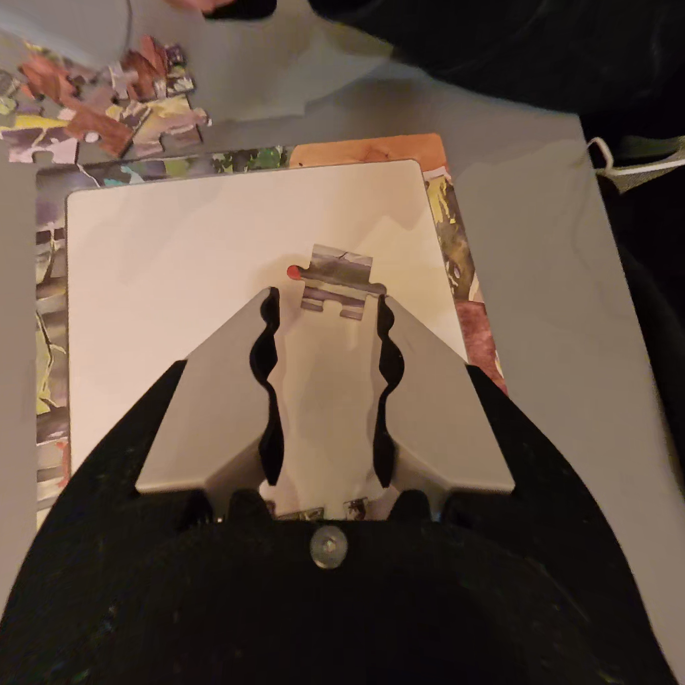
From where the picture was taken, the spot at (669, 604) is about 15.8 centimetres away.
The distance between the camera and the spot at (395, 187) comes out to 17.5 centimetres.
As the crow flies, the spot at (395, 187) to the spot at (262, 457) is 16.0 centimetres.
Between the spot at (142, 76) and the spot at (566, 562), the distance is 26.2 centimetres.
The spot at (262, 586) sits 4.7 centimetres from the camera.
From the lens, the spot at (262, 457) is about 7.1 centimetres away.
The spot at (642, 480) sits 16.5 centimetres from the camera.
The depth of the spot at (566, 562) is 5.5 centimetres.
